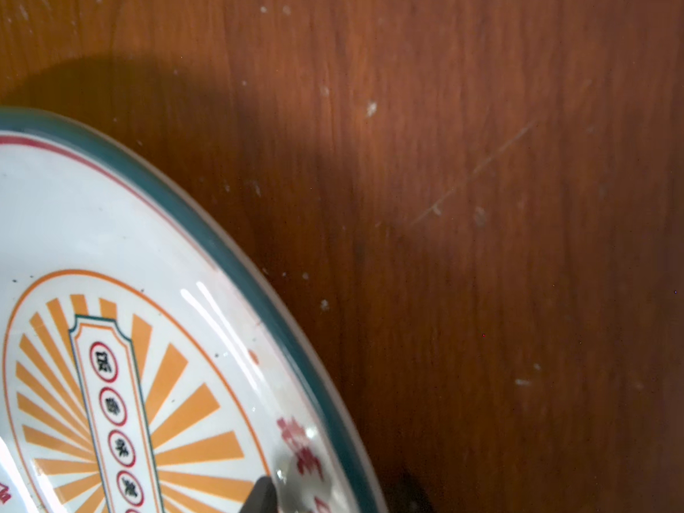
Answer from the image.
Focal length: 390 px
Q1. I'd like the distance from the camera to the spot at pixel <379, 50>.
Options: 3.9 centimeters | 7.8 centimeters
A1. 7.8 centimeters

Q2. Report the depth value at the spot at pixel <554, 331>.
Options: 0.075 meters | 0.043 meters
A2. 0.075 meters

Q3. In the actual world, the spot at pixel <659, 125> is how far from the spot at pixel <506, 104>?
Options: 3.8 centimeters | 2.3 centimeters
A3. 2.3 centimeters

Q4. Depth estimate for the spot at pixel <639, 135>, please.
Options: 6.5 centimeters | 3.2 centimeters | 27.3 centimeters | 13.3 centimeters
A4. 6.5 centimeters

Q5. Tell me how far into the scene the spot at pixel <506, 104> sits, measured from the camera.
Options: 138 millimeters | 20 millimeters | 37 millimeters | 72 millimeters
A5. 72 millimeters

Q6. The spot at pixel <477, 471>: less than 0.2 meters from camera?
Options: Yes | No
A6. Yes

